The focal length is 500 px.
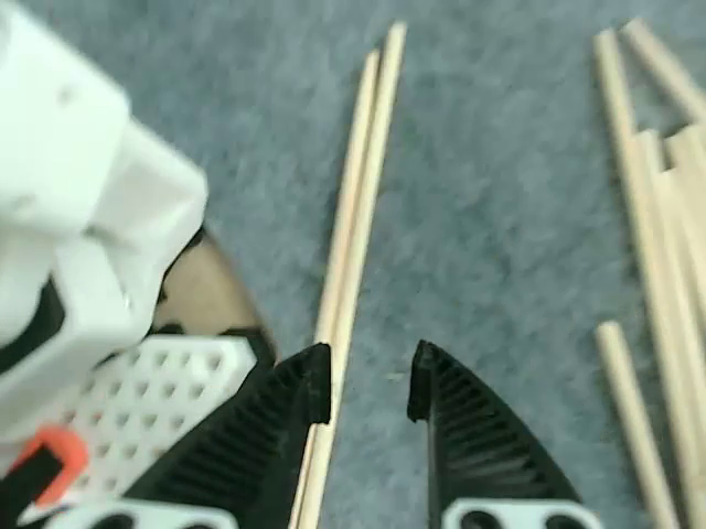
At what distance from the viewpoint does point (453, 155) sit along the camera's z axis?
0.17m

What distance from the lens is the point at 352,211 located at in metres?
0.17

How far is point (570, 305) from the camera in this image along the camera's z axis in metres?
0.15

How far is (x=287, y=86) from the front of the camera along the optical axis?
0.18 metres

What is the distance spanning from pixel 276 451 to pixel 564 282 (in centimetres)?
10.4

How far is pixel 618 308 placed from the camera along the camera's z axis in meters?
0.15

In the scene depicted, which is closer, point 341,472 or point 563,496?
point 563,496

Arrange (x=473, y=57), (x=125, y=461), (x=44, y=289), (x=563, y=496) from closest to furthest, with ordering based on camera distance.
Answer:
(x=563, y=496), (x=44, y=289), (x=125, y=461), (x=473, y=57)

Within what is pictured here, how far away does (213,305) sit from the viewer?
0.568 ft

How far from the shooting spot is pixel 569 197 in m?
0.16

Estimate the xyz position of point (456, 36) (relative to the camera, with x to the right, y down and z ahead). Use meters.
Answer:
(0.032, -0.080, 0.174)

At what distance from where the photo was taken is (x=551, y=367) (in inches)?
5.94

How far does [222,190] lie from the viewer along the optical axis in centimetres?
17.6

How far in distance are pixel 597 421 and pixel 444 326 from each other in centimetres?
5.2

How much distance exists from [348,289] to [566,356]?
70 mm

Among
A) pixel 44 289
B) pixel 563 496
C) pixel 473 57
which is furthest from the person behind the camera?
pixel 473 57

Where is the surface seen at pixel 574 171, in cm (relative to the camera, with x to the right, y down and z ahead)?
(6.7, -3.0, 16.0)

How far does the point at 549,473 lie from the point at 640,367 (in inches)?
3.18

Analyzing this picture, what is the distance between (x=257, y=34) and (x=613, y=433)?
7.08 inches

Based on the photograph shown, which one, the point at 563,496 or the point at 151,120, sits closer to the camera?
the point at 563,496

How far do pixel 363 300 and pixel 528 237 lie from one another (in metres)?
0.06

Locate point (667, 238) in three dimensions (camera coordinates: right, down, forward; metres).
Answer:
(0.091, -0.008, 0.150)

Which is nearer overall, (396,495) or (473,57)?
(396,495)
